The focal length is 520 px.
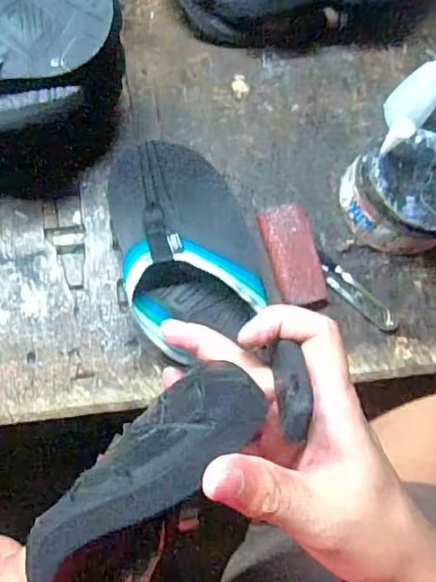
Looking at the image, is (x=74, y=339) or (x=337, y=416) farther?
(x=74, y=339)

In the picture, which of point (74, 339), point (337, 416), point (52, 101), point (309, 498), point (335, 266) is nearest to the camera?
point (309, 498)

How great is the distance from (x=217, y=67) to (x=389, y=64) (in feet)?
0.604

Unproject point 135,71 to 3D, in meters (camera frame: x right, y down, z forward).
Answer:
(-0.085, -0.227, 0.518)

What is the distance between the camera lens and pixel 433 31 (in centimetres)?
59.4

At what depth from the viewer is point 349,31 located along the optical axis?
22.13 inches

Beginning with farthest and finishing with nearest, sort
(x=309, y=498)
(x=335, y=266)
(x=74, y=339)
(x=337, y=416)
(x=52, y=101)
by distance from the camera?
(x=335, y=266)
(x=74, y=339)
(x=52, y=101)
(x=337, y=416)
(x=309, y=498)

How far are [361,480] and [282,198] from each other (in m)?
0.314

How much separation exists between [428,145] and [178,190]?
0.220 m

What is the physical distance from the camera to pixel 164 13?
0.549 metres

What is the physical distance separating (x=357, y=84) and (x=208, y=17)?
0.169 meters

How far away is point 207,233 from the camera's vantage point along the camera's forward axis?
18.06 inches

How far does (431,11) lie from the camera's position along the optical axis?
0.606 meters

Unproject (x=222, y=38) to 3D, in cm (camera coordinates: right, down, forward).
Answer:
(0.3, -26.3, 53.4)

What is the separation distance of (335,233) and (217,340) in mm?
254

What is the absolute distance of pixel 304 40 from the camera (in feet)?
1.792

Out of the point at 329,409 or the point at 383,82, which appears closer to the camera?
the point at 329,409

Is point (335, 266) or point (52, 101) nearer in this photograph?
point (52, 101)

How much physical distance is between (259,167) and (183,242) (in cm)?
14.1

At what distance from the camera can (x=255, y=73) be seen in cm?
53.9

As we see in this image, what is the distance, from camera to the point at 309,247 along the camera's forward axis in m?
0.472

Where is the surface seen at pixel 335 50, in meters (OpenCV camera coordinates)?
(0.123, -0.259, 0.569)

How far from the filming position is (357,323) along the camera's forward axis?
476 mm
